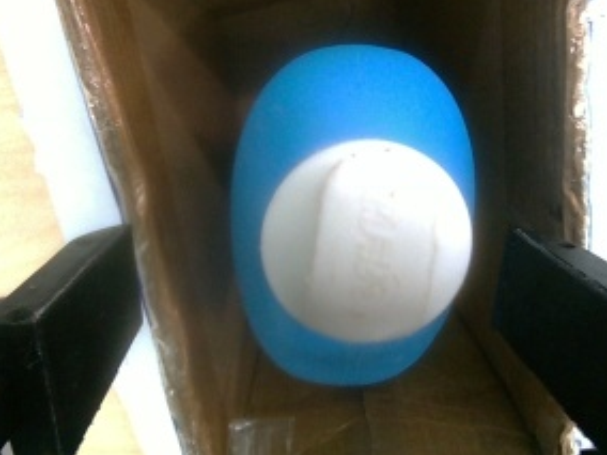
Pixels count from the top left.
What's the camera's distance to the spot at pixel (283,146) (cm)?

I'd estimate 9.0 centimetres.

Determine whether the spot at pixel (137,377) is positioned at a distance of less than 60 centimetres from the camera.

yep

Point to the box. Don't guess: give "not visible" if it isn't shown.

(139,195)

